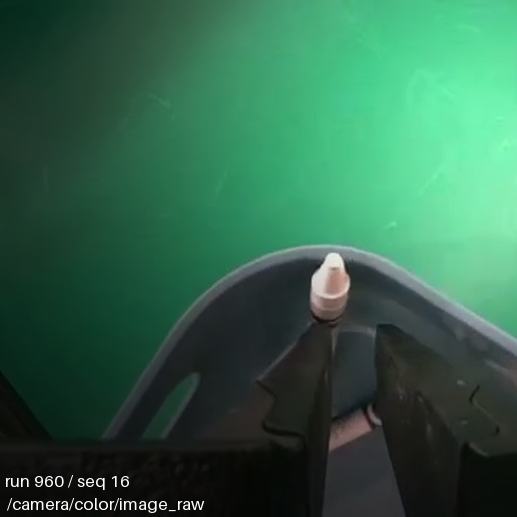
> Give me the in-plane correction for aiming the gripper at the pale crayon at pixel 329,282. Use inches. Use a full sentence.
Centering the claw on the pale crayon at pixel 329,282 means moving it 0.2 inches to the left and 0.7 inches up.
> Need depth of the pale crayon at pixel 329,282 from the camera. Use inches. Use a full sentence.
In this image, the depth of the pale crayon at pixel 329,282 is roughly 3.9 inches.
